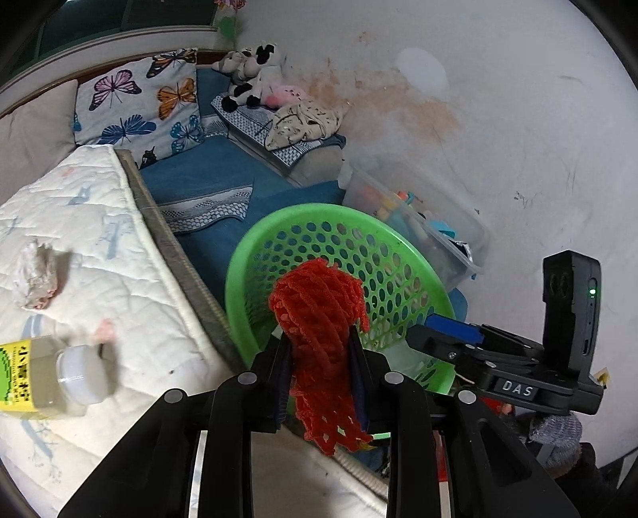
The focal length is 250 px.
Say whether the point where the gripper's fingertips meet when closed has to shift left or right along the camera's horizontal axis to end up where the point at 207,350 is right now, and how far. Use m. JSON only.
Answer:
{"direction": "left", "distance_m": 0.081}

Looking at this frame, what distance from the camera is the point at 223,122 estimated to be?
0.989 m

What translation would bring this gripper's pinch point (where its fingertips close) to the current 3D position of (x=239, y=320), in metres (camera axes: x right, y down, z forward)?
(-0.058, 0.002, 0.044)

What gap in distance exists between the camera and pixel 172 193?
685 millimetres

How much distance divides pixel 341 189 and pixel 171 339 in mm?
934

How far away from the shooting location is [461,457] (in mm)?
43

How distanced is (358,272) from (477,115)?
0.659 m

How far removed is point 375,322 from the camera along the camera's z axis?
0.390m

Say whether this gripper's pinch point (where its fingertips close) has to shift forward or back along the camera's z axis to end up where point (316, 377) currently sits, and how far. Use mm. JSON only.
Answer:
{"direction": "back", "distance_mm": 35}

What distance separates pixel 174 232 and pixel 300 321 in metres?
0.638

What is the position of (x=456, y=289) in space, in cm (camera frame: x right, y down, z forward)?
(51.2, 6.8, 80.1)

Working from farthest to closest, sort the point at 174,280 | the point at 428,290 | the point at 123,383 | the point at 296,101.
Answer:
1. the point at 296,101
2. the point at 428,290
3. the point at 174,280
4. the point at 123,383

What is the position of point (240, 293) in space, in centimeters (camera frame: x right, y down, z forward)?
(-6.1, 1.8, 18.8)

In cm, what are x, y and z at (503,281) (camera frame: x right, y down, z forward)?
(65.5, 3.6, 68.7)

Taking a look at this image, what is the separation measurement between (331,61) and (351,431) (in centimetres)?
112.8

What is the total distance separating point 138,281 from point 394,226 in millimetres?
546

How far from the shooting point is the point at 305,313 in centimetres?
10.4

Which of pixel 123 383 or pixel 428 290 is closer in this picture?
pixel 123 383

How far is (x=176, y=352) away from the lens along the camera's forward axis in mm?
151

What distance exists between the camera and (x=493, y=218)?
0.637 meters

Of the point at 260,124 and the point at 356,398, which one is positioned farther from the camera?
the point at 260,124

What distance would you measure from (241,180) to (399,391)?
88.4 centimetres

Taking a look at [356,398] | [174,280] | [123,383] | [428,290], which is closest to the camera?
[356,398]

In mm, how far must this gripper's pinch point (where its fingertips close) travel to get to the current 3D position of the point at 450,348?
92

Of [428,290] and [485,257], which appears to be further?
[485,257]

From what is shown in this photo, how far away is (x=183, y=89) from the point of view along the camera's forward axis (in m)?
0.696

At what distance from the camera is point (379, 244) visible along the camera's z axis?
1.115ft
